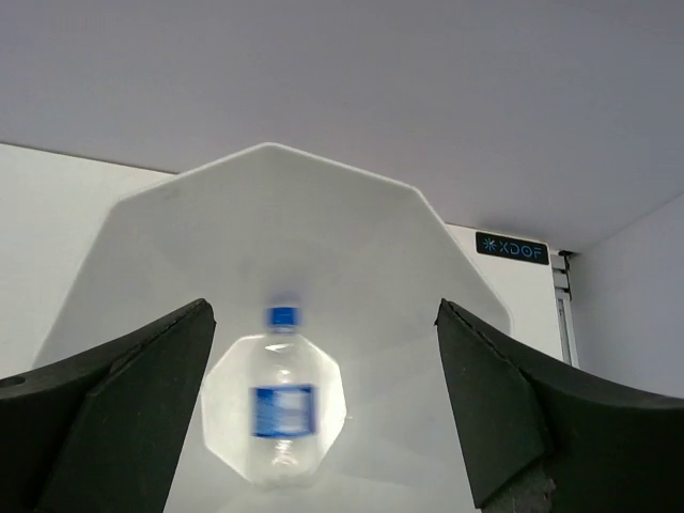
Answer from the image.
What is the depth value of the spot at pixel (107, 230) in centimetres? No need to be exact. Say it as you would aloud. twenty centimetres
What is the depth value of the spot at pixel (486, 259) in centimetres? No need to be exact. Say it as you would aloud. fifty-seven centimetres
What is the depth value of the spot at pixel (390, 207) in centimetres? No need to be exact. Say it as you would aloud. twenty-six centimetres
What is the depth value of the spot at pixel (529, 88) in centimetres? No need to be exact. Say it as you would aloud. thirty-seven centimetres
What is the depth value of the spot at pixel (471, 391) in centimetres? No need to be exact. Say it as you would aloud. eleven centimetres
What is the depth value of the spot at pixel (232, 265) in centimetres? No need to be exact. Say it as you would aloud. thirty centimetres
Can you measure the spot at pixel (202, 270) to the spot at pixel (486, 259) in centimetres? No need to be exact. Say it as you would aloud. forty-one centimetres
